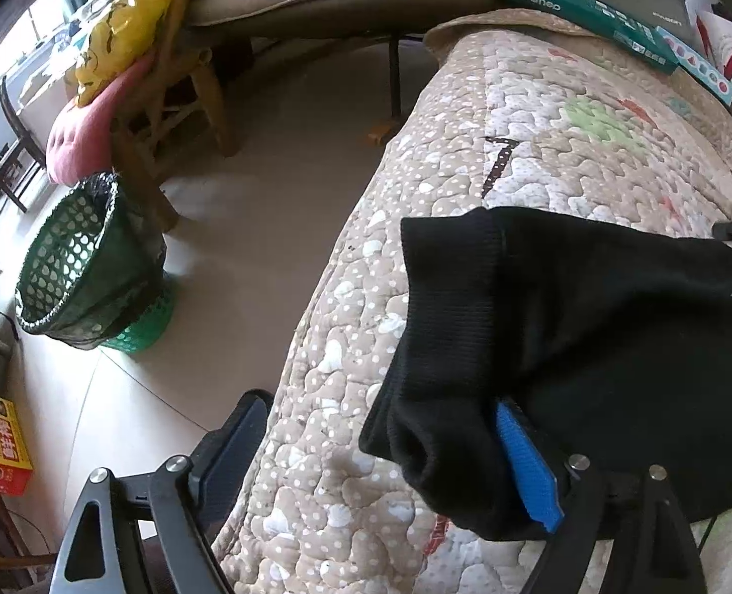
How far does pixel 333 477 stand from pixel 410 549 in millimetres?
47

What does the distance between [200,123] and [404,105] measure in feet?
1.60

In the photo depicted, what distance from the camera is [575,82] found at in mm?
208

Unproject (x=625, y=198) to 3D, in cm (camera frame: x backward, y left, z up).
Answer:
(-14.3, -16.9, 6.9)

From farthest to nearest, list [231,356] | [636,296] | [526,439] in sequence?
[231,356], [636,296], [526,439]

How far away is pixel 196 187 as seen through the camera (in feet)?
2.09

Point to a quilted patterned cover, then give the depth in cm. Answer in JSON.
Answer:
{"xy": [480, 151], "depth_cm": 17.5}

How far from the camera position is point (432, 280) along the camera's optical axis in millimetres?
113

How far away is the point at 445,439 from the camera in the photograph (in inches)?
3.49

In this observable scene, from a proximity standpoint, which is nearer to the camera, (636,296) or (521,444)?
(521,444)

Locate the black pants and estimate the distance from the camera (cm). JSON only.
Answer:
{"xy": [605, 337], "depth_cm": 10.2}

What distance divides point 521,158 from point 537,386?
0.14 metres

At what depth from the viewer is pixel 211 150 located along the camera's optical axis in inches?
27.48

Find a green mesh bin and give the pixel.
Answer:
(87, 272)

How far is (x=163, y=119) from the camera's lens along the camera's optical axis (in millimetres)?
455

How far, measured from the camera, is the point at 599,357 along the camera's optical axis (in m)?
0.10

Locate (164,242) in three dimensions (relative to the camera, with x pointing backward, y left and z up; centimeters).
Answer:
(-45.0, 35.1, 9.8)

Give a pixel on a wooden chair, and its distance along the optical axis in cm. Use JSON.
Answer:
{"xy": [167, 116], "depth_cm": 46.8}

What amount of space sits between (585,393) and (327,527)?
12.2cm

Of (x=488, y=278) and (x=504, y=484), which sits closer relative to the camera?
(x=504, y=484)

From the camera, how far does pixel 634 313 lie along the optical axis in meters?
0.10
